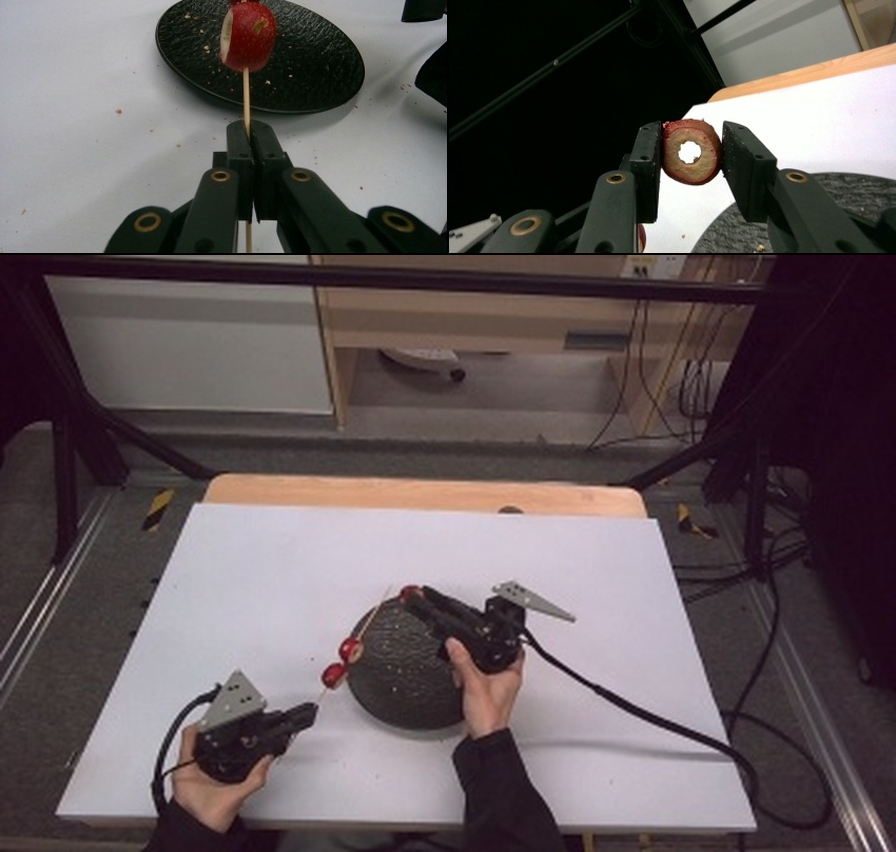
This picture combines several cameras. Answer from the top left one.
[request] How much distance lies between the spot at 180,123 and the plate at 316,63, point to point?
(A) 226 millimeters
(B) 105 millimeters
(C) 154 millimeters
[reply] (C)
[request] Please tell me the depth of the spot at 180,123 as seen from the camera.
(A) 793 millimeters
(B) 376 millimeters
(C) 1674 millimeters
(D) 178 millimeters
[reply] (D)
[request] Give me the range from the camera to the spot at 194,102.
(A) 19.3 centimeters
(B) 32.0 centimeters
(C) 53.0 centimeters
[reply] (A)
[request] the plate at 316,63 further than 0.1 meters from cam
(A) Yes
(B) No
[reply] (A)
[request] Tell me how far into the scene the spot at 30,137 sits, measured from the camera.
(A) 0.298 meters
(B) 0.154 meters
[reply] (B)
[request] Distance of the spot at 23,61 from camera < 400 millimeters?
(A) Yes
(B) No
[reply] (A)
